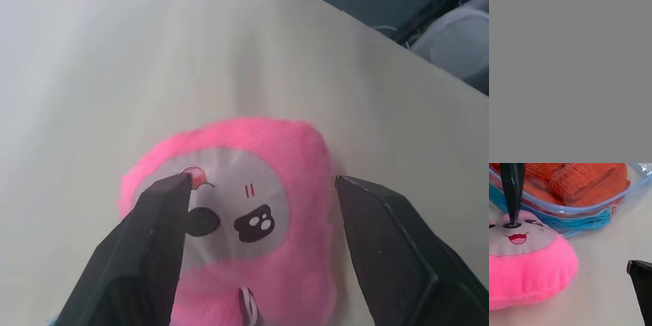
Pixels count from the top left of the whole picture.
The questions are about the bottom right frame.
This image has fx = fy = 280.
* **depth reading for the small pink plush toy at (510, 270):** 17.3 centimeters
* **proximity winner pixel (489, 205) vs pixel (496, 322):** pixel (496, 322)
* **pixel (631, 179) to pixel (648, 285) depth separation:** 24.3 centimeters
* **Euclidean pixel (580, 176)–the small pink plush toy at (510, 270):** 14.3 centimeters
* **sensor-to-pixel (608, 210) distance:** 27.7 centimeters
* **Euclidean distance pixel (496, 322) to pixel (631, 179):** 22.7 centimeters
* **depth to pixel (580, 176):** 28.1 centimeters
